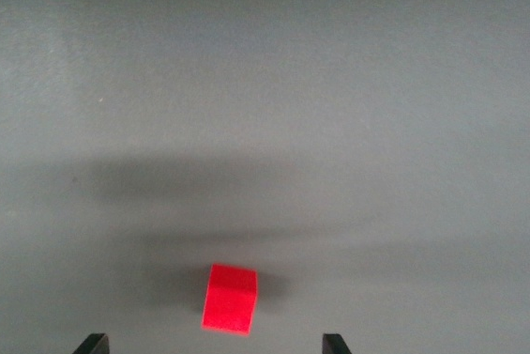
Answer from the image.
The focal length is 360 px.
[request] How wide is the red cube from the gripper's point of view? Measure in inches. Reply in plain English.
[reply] Looks like 1.4 inches.
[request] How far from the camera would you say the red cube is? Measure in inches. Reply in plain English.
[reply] Roughly 9.8 inches.
